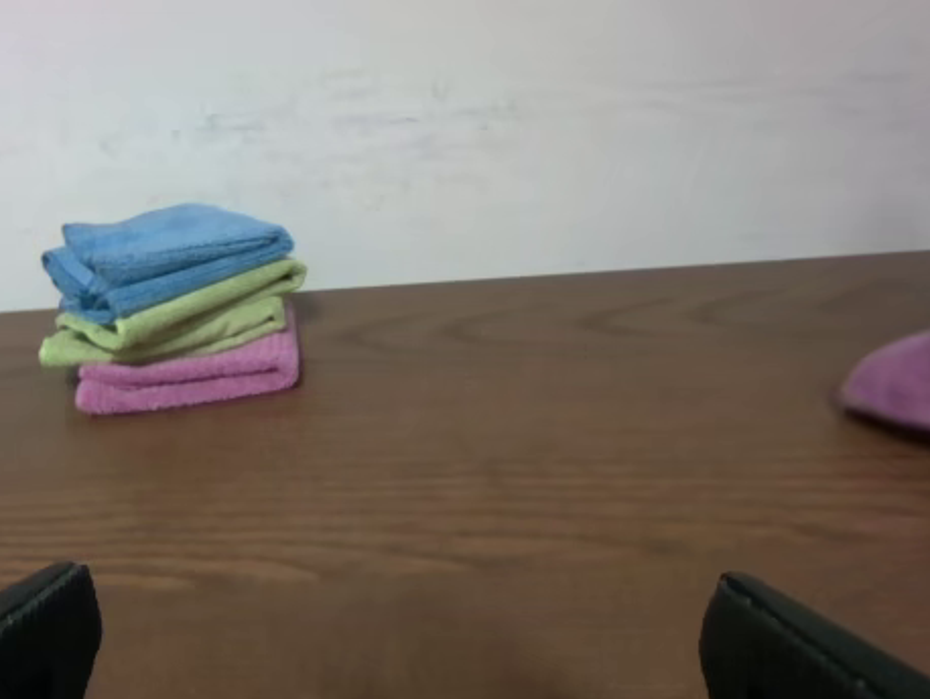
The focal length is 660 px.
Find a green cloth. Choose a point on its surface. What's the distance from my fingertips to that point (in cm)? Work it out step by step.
Where the fingertips would meet: at (389, 600), depth ≈ 9.5 cm
Green cloth: at (230, 313), depth ≈ 48.3 cm
Ahead = object depth - fingertip depth = 48.3 - 9.5 = 38.8 cm
Right of the fingertips ≈ -12.0 cm
Down from the fingertips ≈ -7.3 cm
Distance = sqrt(ahead^2 + right^2 + down^2) = sqrt(38.8^2 + (-12.0)^2 + (-7.3)^2) = 41.3 cm
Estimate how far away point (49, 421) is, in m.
0.464
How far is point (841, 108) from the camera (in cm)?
59.2
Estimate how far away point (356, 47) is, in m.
0.576
